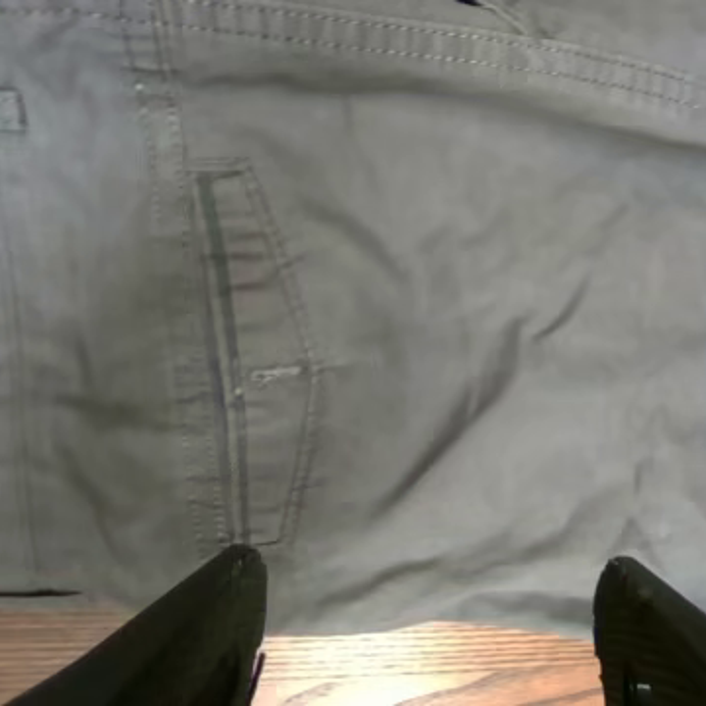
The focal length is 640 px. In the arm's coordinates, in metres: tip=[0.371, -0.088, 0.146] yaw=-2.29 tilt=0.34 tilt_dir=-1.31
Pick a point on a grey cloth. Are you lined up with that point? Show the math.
Grey cloth: pixel (444, 295)
Where the gripper would land: (356, 373)
Error right in the picture ≈ 0.035 m
Error up in the picture ≈ 0.030 m
Picture right, in the arm's axes = (cos(yaw), sin(yaw)) = (cos(-2.29), sin(-2.29)) = (-0.659, -0.752)
Picture up, in the arm's axes = (-sin(yaw), cos(yaw)) = (0.752, -0.659)
Move = error right × picture right + error up × picture up = 0.035 × (-0.659, -0.752) + 0.030 × (0.752, -0.659) = (-0.001, -0.046) m
Goal = tip + move = (0.371, -0.088) + (-0.001, -0.046) = (0.370, -0.134) m
Length of the move = √((-0.001)² + (-0.046)²) = 0.046 m
Lined up (within 0.02 m)? 0.046 ≥ 0.02, so no
